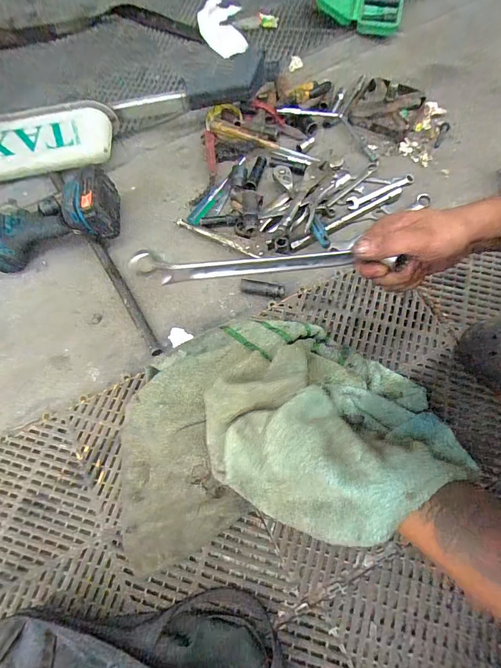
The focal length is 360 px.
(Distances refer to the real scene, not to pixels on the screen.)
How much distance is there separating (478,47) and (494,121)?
0.231 metres

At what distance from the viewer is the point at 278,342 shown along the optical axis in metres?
0.507

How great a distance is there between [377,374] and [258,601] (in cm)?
34.2

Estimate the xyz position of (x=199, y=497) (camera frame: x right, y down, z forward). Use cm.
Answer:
(-6.7, 22.6, 47.8)

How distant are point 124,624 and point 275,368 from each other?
1.154 ft

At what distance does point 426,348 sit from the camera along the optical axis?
56.0 cm

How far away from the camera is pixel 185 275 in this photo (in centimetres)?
32.5

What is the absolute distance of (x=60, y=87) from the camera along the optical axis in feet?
2.909

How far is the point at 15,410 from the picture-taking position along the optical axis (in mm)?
601

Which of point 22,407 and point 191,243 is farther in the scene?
point 191,243

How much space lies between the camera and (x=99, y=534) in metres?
0.494

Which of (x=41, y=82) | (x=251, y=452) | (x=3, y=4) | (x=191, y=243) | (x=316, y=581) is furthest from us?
(x=3, y=4)

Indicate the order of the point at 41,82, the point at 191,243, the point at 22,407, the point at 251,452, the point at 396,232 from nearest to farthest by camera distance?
the point at 396,232 → the point at 251,452 → the point at 22,407 → the point at 191,243 → the point at 41,82

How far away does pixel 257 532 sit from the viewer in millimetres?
476

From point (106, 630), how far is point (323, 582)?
26.7 centimetres

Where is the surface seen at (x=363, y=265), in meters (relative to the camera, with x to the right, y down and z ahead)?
(0.114, -0.066, 0.354)

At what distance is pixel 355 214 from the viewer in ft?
2.240

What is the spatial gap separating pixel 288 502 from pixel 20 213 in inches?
26.80

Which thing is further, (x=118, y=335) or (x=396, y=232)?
(x=118, y=335)

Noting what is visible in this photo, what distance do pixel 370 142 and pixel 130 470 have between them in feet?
2.477

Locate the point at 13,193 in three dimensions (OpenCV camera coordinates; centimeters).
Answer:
(-48.2, -28.2, 79.9)

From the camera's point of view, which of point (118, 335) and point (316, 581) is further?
point (118, 335)

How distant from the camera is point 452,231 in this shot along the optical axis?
321mm
